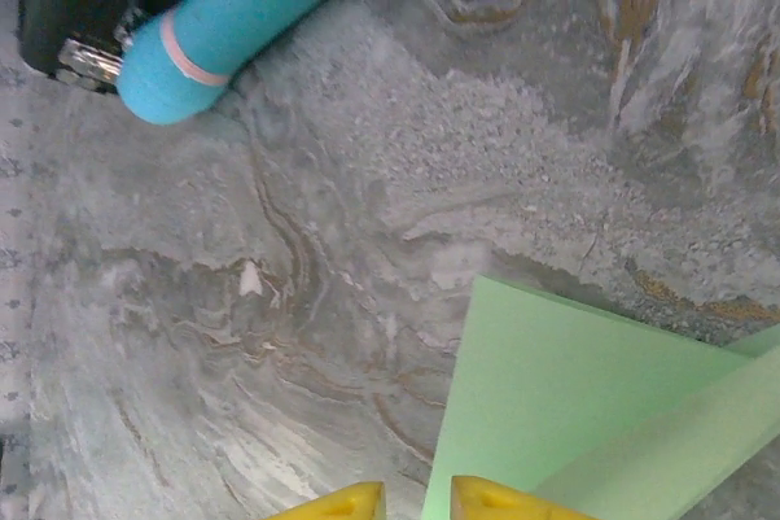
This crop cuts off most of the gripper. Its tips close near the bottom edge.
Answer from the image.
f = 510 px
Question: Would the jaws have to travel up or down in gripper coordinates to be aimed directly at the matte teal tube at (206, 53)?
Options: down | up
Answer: up

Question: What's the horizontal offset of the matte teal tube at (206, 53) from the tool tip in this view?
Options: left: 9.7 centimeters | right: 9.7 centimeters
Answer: left: 9.7 centimeters

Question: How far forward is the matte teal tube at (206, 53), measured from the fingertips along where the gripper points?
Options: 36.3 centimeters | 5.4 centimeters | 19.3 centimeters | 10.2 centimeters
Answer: 19.3 centimeters

